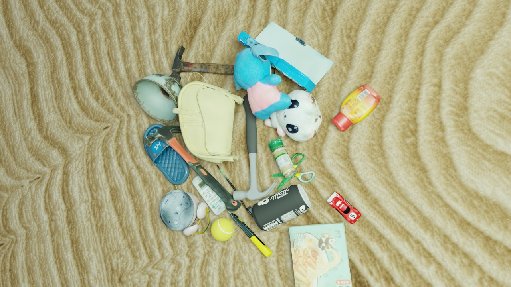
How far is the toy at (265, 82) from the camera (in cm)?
97.9
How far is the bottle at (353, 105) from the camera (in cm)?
97.1
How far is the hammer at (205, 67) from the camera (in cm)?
111.3
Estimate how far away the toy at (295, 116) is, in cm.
100.4
